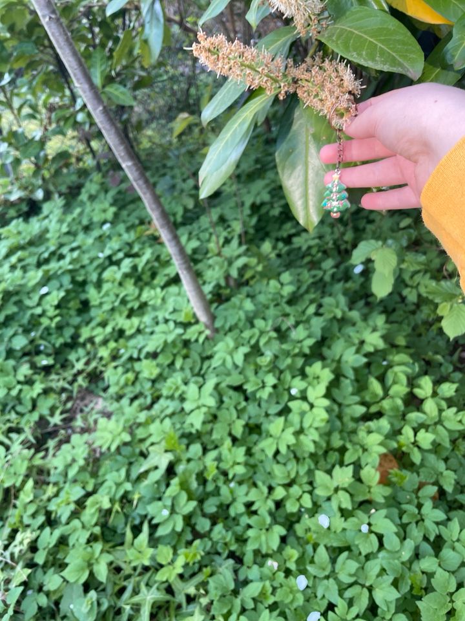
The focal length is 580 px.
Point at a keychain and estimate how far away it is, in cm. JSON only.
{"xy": [336, 185], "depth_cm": 45.4}
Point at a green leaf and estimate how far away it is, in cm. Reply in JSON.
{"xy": [303, 162], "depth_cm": 48.1}
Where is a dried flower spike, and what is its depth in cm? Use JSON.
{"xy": [243, 64], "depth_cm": 40.2}
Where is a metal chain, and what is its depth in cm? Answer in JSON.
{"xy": [339, 151], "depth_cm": 46.1}
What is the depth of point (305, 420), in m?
0.640
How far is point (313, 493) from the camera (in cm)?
62.2
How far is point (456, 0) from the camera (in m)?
0.393
